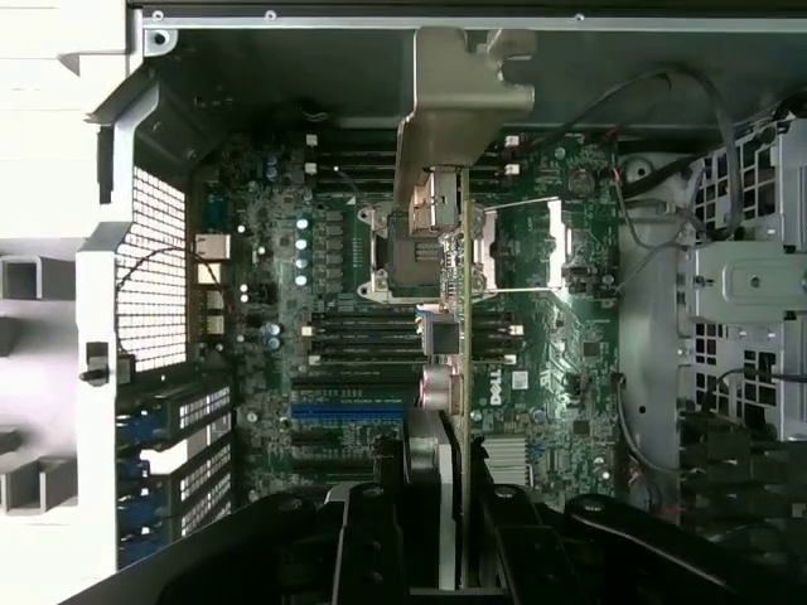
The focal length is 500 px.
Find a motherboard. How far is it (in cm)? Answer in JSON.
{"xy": [329, 296], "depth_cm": 36.6}
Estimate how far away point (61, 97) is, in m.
0.383
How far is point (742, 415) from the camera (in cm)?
33.0
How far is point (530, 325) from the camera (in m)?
0.368
